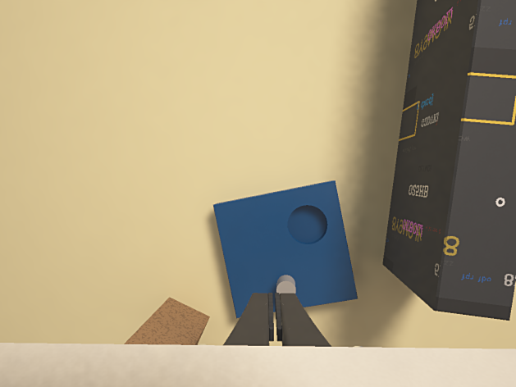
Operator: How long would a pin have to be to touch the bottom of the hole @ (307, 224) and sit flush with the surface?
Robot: 0.6 cm
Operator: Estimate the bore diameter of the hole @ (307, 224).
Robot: 2.5 cm
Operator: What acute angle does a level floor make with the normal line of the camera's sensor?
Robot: 85 degrees
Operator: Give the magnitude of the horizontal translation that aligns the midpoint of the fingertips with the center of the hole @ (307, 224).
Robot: 2.3 cm
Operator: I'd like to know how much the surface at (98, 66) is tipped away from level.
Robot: 0 degrees
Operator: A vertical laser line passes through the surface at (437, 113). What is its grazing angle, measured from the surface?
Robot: 0 degrees
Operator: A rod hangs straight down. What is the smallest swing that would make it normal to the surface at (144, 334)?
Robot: 90 degrees
